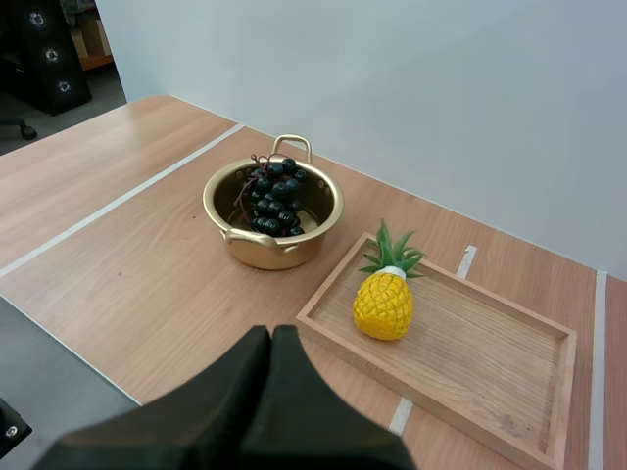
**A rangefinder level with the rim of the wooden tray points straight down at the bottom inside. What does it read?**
approximately 0.6 inches

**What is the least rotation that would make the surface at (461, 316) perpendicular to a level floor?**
approximately 89 deg

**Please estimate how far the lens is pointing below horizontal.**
approximately 44 deg

